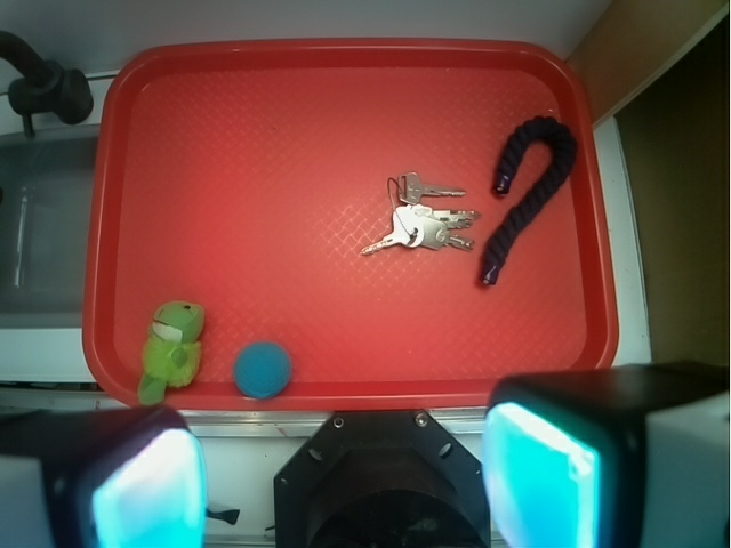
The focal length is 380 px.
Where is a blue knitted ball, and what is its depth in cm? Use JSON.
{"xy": [262, 370], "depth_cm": 27.1}
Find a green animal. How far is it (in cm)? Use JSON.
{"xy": [173, 349], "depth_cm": 26.4}
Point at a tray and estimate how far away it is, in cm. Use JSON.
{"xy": [250, 170], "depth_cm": 32.1}
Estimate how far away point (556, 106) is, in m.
0.327
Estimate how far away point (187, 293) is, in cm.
30.7
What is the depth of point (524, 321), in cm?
30.3
